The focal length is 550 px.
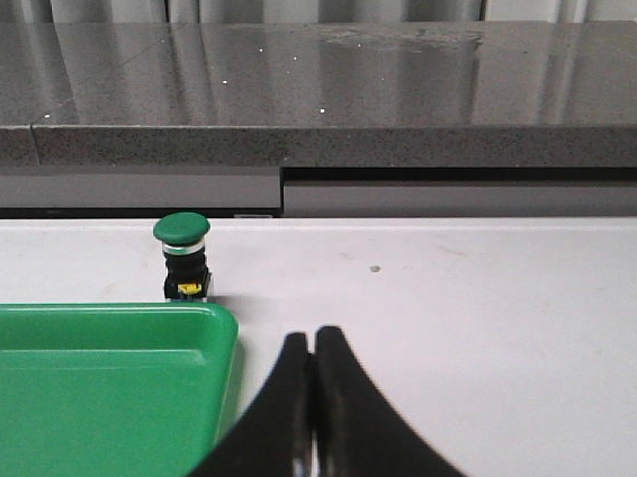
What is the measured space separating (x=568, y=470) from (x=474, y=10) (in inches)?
37.27

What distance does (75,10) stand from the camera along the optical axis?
1065 millimetres

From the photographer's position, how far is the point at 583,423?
33.7 cm

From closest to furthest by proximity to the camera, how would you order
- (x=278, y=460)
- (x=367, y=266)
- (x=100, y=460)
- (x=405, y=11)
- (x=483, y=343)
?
(x=278, y=460) → (x=100, y=460) → (x=483, y=343) → (x=367, y=266) → (x=405, y=11)

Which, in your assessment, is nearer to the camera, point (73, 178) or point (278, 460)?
point (278, 460)

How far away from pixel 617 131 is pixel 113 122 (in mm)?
459

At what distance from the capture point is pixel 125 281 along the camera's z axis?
463 mm

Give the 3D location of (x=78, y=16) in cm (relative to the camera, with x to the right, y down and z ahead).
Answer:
(-47.0, -43.4, 107.0)

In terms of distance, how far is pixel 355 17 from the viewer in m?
1.099

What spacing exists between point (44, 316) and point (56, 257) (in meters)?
0.128

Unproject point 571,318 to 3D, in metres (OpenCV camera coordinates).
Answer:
(0.188, 0.060, 0.421)

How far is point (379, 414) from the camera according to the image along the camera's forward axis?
0.082 metres

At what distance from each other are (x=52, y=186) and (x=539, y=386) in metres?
0.467

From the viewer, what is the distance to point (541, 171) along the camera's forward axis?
543 millimetres

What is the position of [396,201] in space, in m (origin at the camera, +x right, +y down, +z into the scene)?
(0.079, -0.037, 0.558)

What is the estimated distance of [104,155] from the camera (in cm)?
51.6

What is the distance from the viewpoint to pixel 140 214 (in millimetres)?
565

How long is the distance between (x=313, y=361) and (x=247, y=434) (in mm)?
24

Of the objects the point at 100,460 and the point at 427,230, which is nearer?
the point at 100,460

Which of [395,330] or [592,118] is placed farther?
[592,118]

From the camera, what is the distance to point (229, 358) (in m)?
0.348

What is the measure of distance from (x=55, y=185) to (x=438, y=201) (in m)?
0.381

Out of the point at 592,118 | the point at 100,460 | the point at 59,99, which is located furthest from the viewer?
the point at 59,99
